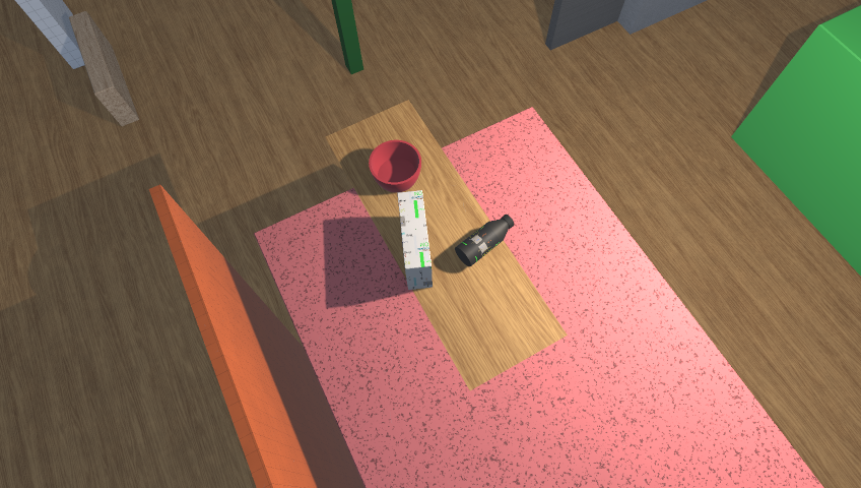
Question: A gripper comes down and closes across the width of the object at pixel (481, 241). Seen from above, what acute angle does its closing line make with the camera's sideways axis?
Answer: 52 degrees

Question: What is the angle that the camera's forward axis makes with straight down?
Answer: 25 degrees

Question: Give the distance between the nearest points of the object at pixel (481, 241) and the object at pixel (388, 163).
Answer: 6.8 inches

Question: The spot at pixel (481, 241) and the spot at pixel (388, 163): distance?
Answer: 11.8 inches

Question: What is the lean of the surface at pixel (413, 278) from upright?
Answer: 0 degrees

